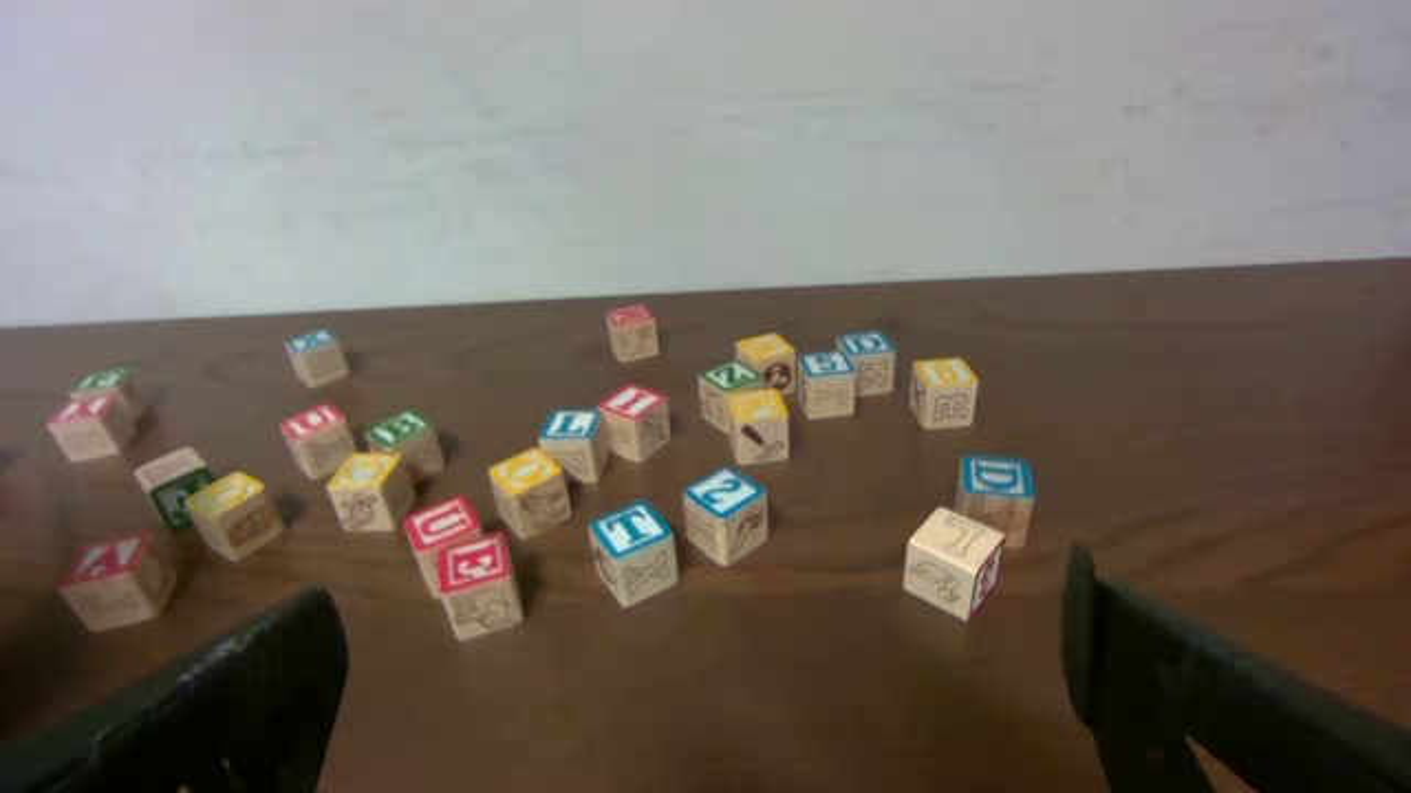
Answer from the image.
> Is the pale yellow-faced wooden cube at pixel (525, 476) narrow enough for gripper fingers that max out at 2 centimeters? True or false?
False
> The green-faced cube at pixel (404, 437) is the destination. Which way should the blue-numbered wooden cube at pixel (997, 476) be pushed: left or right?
Left
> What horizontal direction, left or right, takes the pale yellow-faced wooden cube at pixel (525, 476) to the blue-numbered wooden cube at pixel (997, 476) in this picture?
Right
